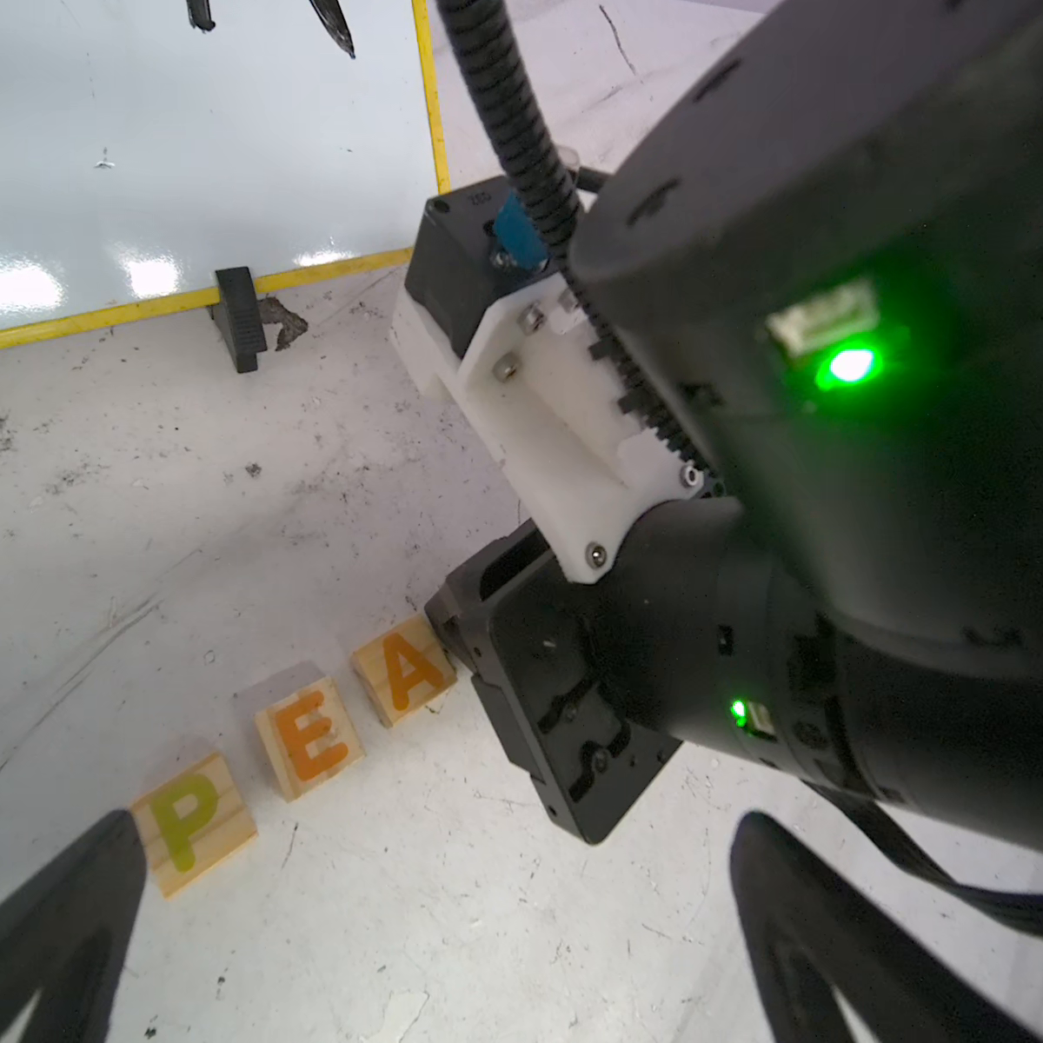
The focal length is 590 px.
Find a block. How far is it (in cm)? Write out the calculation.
Position in the image: (195, 823)
Endpoints: (166, 783), (217, 864)
Apparent size = sqrt((217 - 166)**2 + (864 - 783)**2) = 96 px
True size ~ 2.8 cm
Depth = focal length * true size / apparent size = 590 * 2.8 / 96 = 17.2 cm
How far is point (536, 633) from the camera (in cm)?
13.9
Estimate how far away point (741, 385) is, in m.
0.060
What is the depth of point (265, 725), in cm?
20.0
